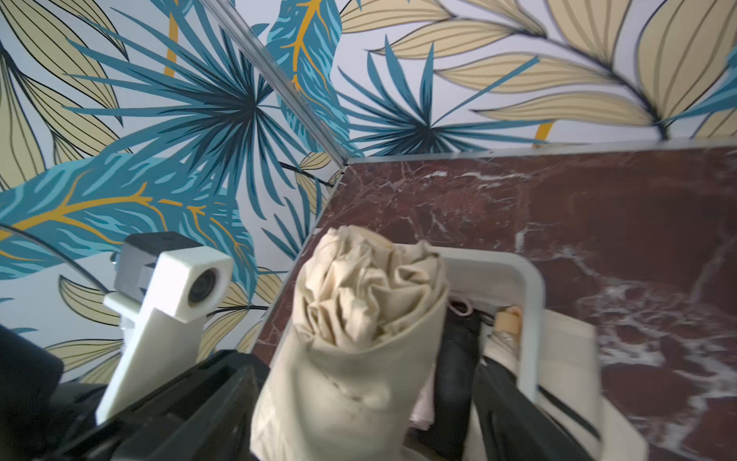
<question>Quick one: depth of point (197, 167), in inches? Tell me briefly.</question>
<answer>The camera is separated from point (197, 167) by 21.4 inches.</answer>
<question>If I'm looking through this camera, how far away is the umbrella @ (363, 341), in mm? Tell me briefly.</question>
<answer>The estimated depth of the umbrella @ (363, 341) from the camera is 89 millimeters.</answer>
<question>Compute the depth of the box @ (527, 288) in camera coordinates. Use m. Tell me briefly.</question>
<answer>The camera sees the box @ (527, 288) at a depth of 0.240 meters.</answer>
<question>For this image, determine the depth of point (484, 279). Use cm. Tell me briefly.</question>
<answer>Point (484, 279) lies at roughly 30.2 centimeters from the camera.</answer>
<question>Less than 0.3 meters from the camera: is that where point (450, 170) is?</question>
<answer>no</answer>
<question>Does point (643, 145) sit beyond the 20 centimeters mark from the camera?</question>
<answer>yes</answer>
